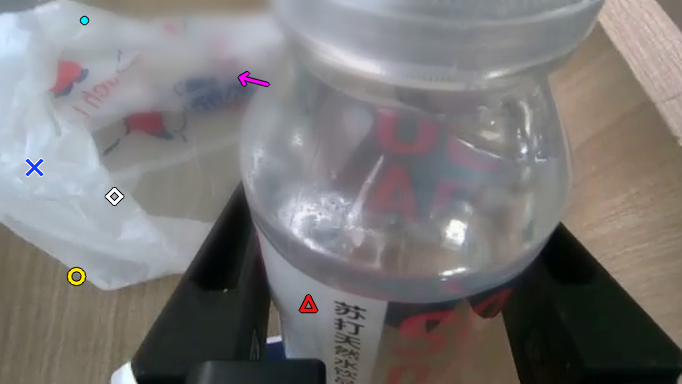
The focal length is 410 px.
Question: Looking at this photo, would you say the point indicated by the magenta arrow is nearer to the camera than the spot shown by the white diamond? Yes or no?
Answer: No.

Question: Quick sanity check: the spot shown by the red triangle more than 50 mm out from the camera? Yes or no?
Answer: Yes.

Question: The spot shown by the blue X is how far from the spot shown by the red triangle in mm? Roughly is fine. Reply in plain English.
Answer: My estimate is 156 mm.

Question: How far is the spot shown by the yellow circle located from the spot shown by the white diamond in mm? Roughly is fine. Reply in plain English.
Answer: I'd say 117 mm.

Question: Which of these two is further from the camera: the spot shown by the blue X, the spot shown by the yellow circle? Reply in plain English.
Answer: The spot shown by the yellow circle is the farther one.

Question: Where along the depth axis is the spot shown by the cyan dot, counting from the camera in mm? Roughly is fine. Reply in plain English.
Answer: Its depth is about 242 mm.

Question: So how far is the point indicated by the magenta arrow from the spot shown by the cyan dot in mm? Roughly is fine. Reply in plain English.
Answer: Estimated: 140 mm.

